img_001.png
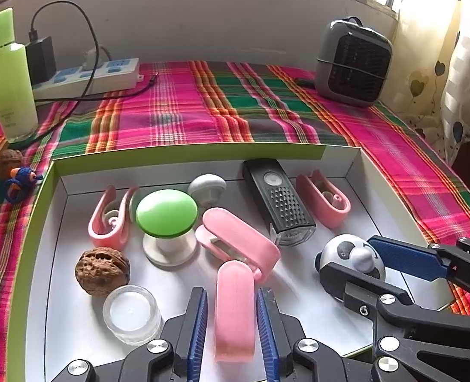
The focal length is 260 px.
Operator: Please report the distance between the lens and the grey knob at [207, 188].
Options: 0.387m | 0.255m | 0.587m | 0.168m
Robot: 0.168m
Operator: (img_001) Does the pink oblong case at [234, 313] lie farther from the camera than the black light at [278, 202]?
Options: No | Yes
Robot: No
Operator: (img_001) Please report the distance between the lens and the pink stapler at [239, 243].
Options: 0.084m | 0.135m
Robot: 0.135m
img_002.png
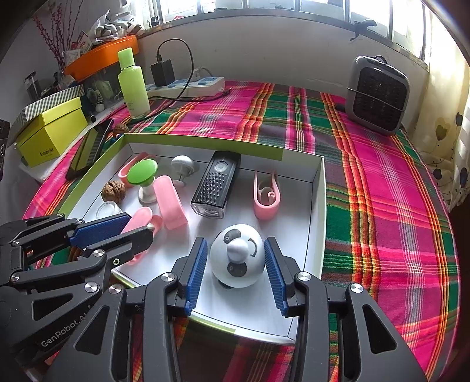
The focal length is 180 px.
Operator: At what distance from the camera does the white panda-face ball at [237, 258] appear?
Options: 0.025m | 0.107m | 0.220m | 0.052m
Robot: 0.107m
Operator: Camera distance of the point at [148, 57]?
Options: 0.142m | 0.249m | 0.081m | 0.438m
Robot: 0.438m
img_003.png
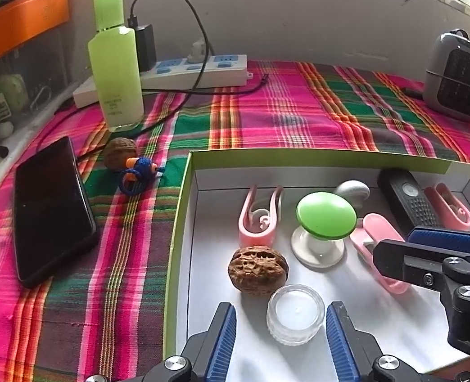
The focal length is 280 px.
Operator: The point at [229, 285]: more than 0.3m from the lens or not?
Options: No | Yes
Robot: No
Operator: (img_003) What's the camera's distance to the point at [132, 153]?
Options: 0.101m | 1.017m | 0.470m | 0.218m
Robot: 0.218m
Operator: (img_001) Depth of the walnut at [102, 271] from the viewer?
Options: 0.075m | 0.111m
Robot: 0.111m
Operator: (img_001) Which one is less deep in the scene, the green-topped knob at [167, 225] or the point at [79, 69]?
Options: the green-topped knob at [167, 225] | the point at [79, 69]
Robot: the green-topped knob at [167, 225]
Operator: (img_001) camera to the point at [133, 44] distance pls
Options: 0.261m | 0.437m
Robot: 0.437m
